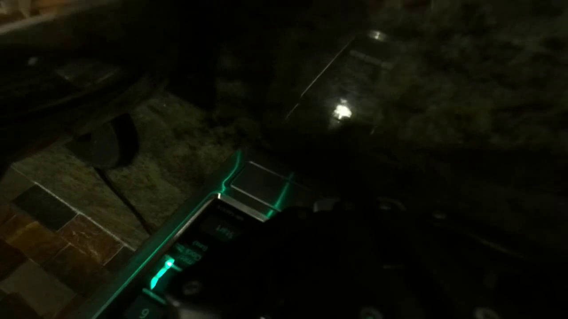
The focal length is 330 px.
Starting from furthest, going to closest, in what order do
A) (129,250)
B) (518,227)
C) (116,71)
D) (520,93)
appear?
(129,250) > (518,227) > (116,71) > (520,93)

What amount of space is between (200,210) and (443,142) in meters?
0.16

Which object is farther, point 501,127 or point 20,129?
point 501,127

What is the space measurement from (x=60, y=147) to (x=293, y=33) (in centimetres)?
41.8

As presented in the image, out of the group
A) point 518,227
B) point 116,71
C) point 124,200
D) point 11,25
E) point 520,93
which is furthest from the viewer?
point 124,200

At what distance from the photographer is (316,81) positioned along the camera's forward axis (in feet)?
0.72

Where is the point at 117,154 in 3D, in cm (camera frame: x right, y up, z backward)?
(-19.1, 0.7, -36.7)

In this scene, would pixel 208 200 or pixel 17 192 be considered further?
pixel 17 192

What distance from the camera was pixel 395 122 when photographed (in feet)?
0.70

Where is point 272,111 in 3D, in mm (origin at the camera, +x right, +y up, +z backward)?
(-11, 38, -253)

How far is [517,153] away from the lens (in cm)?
19.1

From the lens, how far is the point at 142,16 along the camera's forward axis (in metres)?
0.20

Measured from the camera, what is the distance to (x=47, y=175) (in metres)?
0.55

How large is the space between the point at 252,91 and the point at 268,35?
4.7 centimetres

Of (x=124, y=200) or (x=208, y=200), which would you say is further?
(x=124, y=200)

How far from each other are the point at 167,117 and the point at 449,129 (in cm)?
24.4

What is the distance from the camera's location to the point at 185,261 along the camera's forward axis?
18.5 cm

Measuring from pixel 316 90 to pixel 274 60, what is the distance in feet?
0.12

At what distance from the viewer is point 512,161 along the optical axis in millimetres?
194

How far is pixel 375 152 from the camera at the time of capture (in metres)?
0.23

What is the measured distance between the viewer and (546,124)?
0.573 ft

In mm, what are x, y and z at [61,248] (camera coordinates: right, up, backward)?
(-370, -144, -537)

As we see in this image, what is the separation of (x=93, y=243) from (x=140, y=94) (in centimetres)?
44.4
